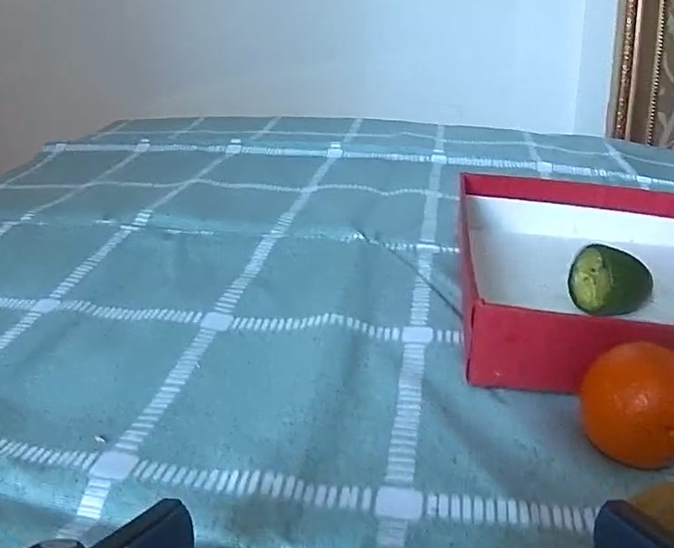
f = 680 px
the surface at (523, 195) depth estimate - 39 centimetres
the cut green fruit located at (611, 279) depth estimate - 28 centimetres
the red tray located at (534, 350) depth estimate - 23 centimetres
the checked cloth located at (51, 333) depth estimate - 28 centimetres
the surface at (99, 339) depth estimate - 27 centimetres
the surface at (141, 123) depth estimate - 73 centimetres
